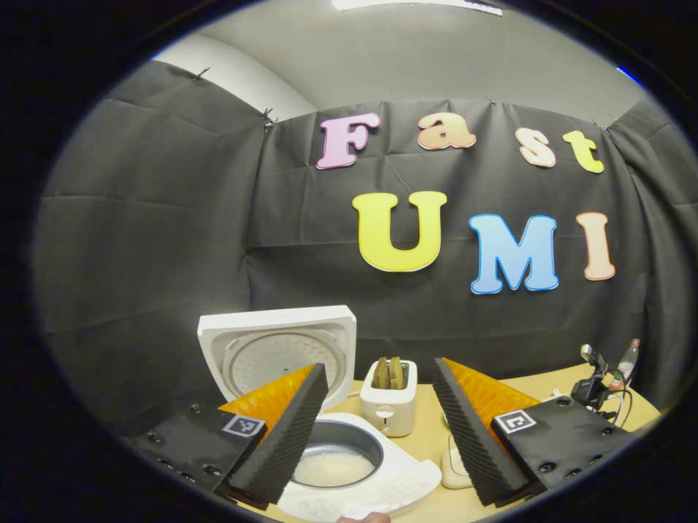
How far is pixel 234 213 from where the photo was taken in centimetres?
96.4

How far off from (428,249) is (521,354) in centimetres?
63.0

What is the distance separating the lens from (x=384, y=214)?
0.890 metres

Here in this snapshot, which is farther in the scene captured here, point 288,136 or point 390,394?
point 288,136

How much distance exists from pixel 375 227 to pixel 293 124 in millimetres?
861

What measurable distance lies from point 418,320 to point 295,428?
823 mm

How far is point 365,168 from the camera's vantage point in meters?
0.935

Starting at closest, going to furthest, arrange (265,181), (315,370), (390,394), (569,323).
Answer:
(315,370) → (390,394) → (569,323) → (265,181)

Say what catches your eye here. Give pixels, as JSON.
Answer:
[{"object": "white rice cooker", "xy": [374, 487]}, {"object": "metal pot", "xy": [337, 454]}]

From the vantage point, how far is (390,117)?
3.003ft

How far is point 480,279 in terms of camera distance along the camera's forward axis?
0.744 metres

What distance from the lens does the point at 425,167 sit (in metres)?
0.845

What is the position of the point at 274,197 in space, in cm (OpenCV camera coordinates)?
(-36.5, -35.0, 104.6)

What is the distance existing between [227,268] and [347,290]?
539 millimetres

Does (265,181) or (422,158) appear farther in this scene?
(265,181)

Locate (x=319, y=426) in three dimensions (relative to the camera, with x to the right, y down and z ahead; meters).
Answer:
(-0.078, 0.408, 0.385)

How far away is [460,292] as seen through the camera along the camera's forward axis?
30.66 inches

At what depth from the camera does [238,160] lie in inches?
37.65
